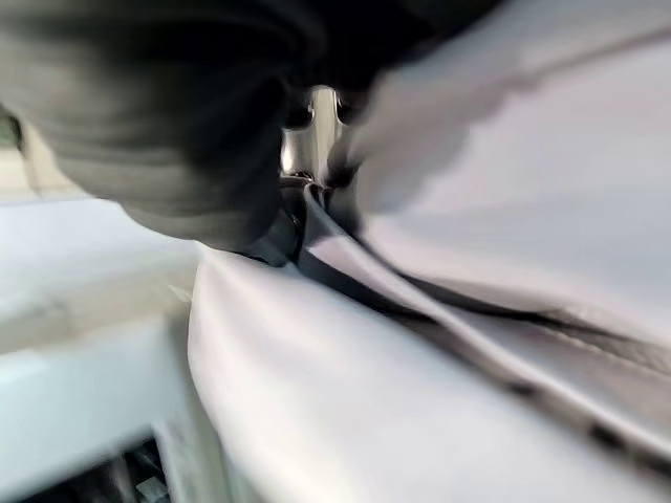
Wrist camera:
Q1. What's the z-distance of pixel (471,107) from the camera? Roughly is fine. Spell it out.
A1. Three inches.

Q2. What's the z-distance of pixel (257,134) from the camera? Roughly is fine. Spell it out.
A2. Three inches.

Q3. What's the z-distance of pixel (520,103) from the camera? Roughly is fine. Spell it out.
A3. Three inches.

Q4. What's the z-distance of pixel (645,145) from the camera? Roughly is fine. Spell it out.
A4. Three inches.

